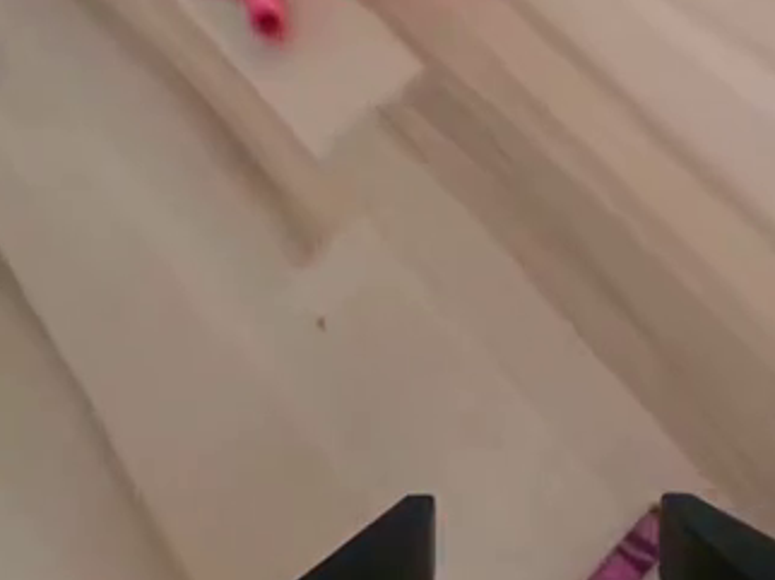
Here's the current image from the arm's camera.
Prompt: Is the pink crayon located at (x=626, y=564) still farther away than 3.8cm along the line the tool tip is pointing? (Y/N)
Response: Y

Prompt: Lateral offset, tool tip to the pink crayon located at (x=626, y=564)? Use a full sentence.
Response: In the left-right direction, the pink crayon located at (x=626, y=564) is displaced from the claw by 2.2cm to the right.

